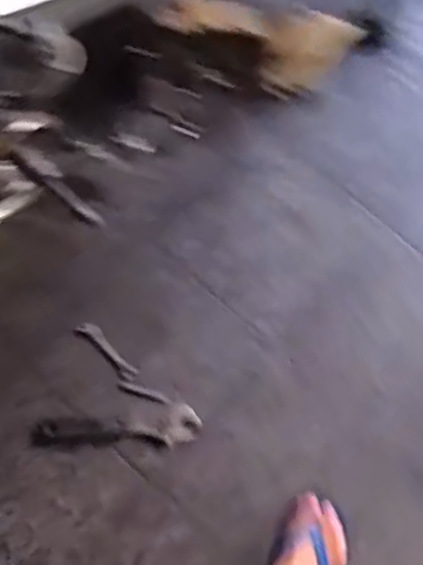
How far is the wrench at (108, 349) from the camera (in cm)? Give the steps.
Opposite edges: (80, 324), (136, 376)
Actual size across the view ≈ 13.1 cm
Apparent size = √((136 - 80)² + (376 - 324)²) = 76 px
Focal length ≈ 740 px
Distance = focal length · actual size / apparent size = 740 · 13.1 / 76 = 127.6 cm
